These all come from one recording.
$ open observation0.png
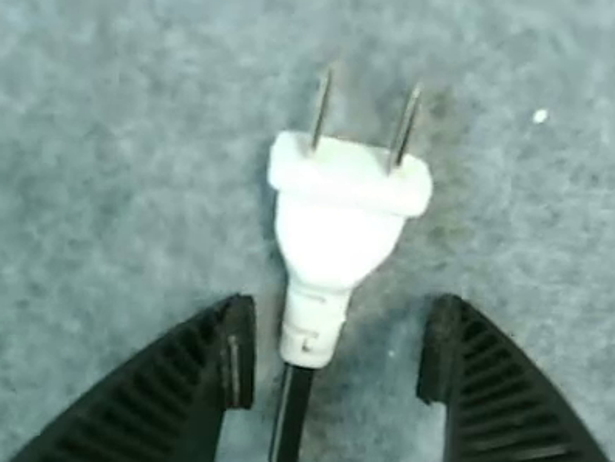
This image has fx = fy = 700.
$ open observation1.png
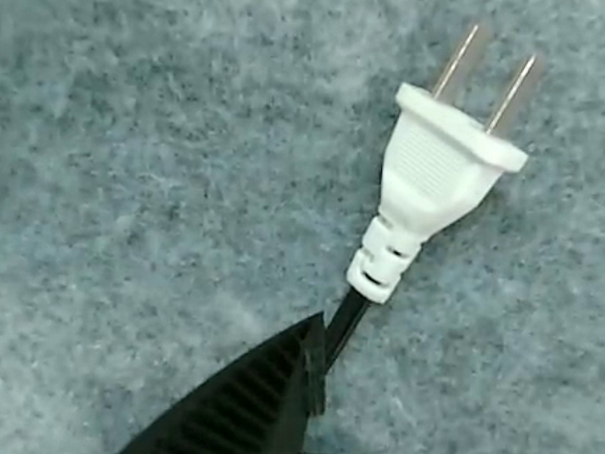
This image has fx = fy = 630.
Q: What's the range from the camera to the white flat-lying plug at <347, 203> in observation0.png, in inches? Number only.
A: 4.1
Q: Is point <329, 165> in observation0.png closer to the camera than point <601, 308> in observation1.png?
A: Yep.
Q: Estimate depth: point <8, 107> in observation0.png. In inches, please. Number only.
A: 4.4
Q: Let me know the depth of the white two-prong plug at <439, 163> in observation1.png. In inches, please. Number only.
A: 4.2
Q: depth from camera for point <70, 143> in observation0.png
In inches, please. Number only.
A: 4.4
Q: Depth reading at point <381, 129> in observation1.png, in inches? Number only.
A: 4.8
